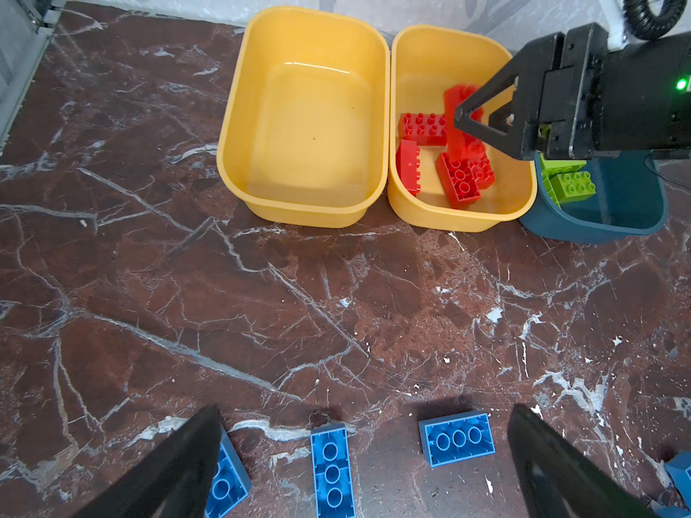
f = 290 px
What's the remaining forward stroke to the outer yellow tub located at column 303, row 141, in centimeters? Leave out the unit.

32.2

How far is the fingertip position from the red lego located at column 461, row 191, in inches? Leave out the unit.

12.1

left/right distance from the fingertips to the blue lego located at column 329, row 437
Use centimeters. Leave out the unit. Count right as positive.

-2.9

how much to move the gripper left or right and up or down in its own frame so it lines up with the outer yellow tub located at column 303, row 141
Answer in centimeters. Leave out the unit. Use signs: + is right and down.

[-7.0, -4.7]

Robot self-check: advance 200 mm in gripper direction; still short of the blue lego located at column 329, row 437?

No

